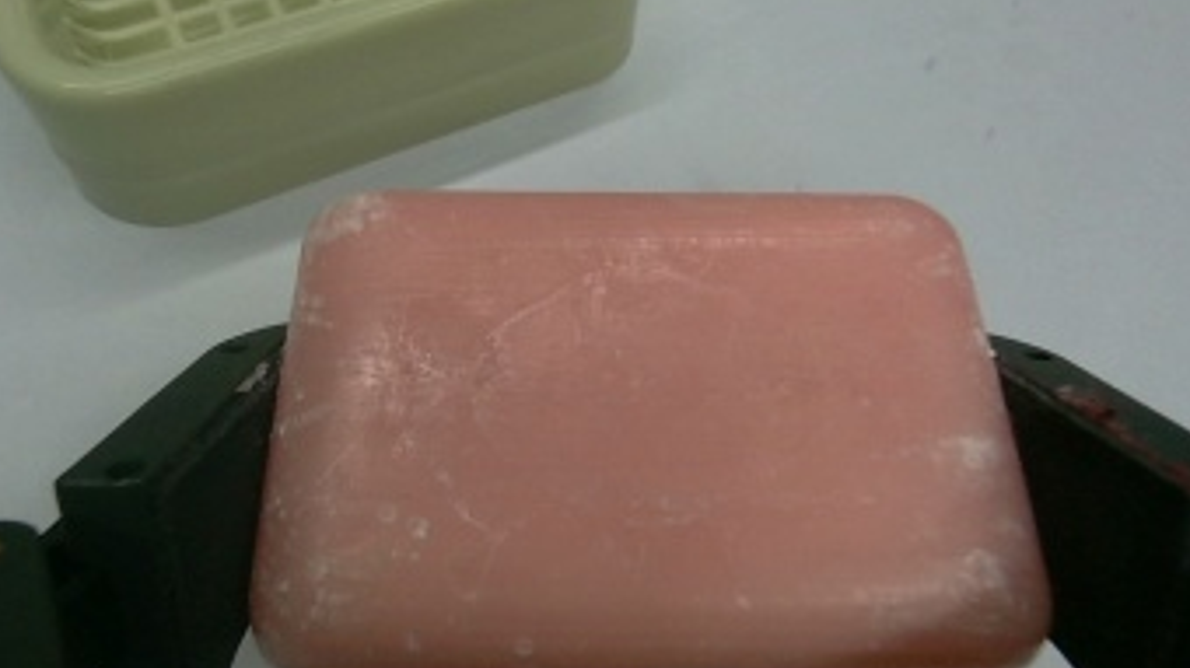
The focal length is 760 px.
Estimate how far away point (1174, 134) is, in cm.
17.6
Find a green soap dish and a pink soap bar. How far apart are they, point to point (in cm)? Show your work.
Green soap dish: pixel (239, 43), depth ≈ 12.5 cm
Pink soap bar: pixel (645, 470), depth ≈ 7.1 cm
Gap in the image plane ≈ 8.5 cm
Depth gap = 12.5 - 7.1 = 5.4 cm
Distance = √(gap in the image plane² + depth gap²) = √(8.5² + 5.4²) = 10.1 cm
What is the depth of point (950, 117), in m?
0.17
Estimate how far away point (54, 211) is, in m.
0.14
